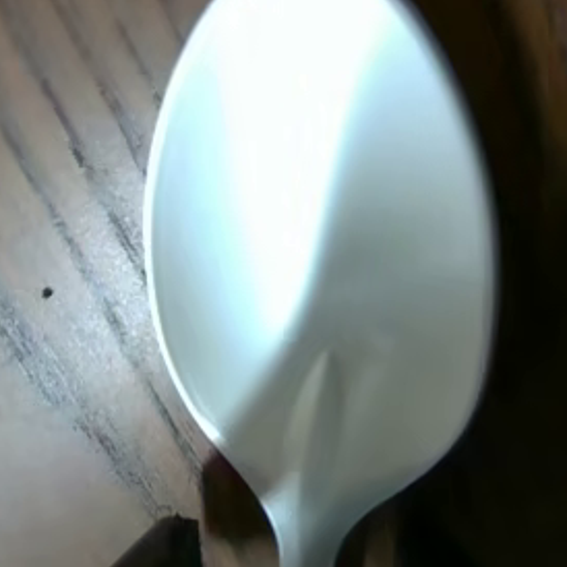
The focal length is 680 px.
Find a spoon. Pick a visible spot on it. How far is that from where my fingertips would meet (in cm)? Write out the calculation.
Where the fingertips would meet: pixel (282, 554), depth ≈ 9.5 cm
Spoon: pixel (321, 228), depth ≈ 7.3 cm
Ahead = object depth - fingertip depth = 7.3 - 9.5 = -2.2 cm
Right of the fingertips ≈ 0.4 cm
Down from the fingertips ≈ -4.3 cm
Total distance = √(ahead² + right² + down²) = √((-2.2)² + 0.4² + (-4.3)²) = 4.8 cm
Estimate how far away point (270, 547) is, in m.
0.102
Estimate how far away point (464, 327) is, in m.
0.073
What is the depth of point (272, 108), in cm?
7.0
